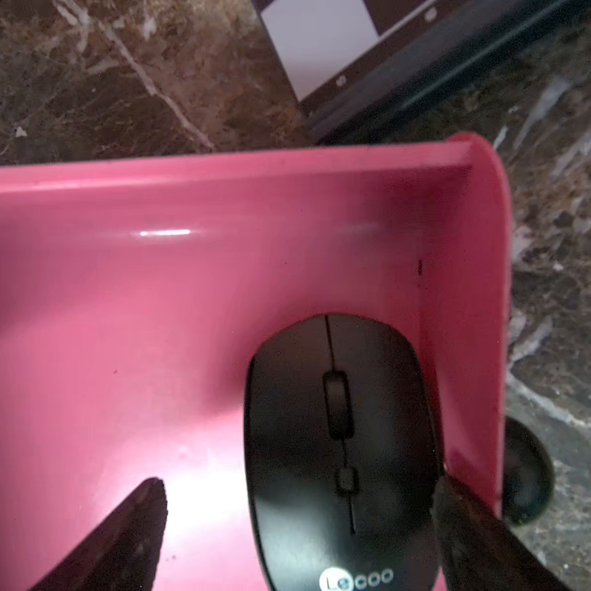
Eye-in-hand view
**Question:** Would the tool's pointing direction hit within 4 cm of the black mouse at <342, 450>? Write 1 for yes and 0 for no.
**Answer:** 1

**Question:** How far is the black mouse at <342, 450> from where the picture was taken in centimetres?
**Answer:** 9.5 cm.

